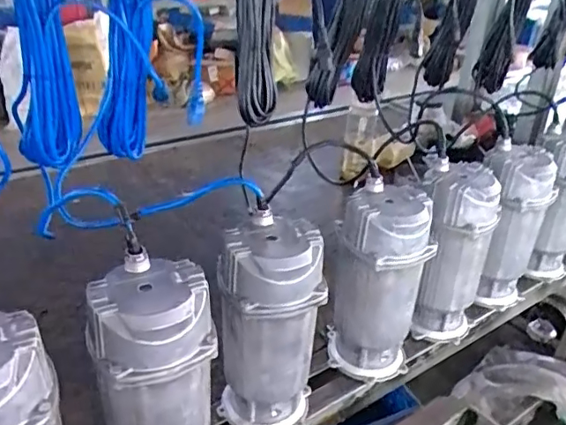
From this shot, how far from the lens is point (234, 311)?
2.140 feet

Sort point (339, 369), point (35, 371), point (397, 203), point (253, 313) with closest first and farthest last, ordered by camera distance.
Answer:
1. point (35, 371)
2. point (253, 313)
3. point (397, 203)
4. point (339, 369)

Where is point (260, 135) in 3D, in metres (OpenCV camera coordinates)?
(-0.072, -0.247, 1.723)

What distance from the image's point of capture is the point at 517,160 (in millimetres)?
933

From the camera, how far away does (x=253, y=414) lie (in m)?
0.75

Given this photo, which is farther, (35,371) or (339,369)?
(339,369)

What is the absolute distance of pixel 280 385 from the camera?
715mm

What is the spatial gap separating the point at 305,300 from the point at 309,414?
0.804 feet

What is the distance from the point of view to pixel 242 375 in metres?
0.69

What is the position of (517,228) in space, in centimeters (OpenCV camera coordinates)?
(41.4, 2.9, 94.9)

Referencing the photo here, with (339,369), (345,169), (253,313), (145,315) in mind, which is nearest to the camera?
(145,315)

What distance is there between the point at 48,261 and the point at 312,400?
0.62 metres

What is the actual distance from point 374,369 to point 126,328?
0.47 meters

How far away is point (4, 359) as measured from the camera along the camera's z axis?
0.47 meters

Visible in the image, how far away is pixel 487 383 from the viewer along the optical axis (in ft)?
5.95

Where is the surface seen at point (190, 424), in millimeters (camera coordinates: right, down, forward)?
(-103, 237, 602)

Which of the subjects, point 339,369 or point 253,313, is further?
point 339,369

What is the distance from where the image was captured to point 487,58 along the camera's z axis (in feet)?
4.45

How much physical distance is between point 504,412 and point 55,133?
5.170 feet

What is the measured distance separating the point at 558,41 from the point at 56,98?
129.1 cm

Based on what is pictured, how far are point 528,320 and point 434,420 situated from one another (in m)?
1.28

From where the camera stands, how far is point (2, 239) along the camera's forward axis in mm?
1125

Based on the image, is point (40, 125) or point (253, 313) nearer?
point (253, 313)
